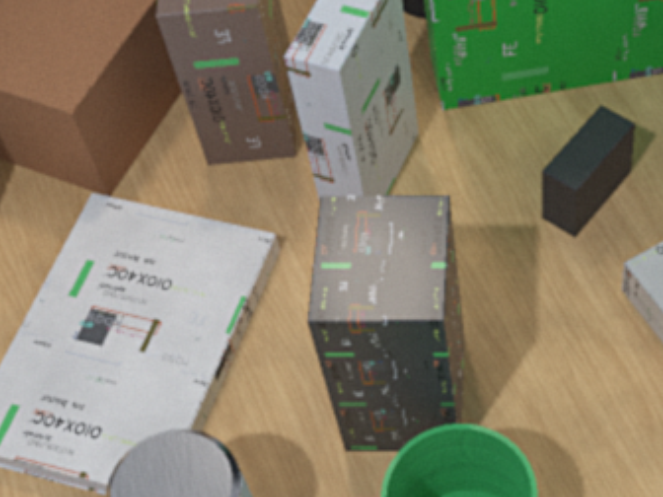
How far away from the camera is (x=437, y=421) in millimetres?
837

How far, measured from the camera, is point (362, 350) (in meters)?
0.770

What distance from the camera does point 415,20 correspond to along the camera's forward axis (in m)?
1.078

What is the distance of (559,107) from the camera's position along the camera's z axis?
1.013 m

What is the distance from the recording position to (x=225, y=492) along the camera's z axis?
75.8 cm

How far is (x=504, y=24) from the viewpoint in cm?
95.6

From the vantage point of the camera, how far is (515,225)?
96.1cm
